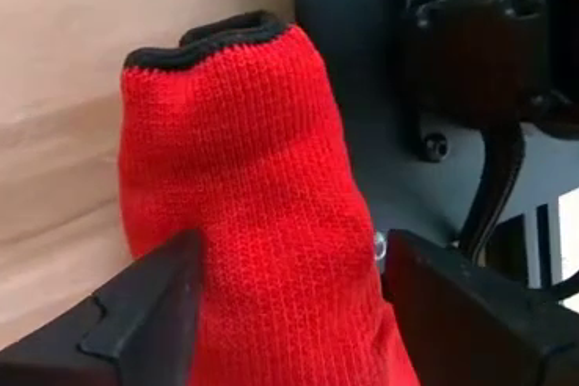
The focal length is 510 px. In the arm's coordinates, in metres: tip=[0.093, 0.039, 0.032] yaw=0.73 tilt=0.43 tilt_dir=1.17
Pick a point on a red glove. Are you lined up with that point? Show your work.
Red glove: at (261, 207)
Where the gripper would land: (304, 246)
Error right in the image: about -0.010 m
Error up in the image: about 0.009 m
Image right, in the arm's axes = (cos(yaw), sin(yaw)) = (cos(0.73), sin(0.73)) = (0.745, 0.667)
Image up, in the arm's axes = (-sin(yaw), cos(yaw)) = (-0.667, 0.745)
Move = error right * image right + error up * image up = -0.010 * (0.745, 0.667) + 0.009 * (-0.667, 0.745) = (-0.013, 0.000) m
New position = tip + move = (0.093, 0.039) + (-0.013, 0.000) = (0.080, 0.039) m
Distance to move = sqrt((-0.013)^2 + 0.000^2) = 0.013 m
Lined up (within 0.02 m)? 0.013 < 0.02, so yes
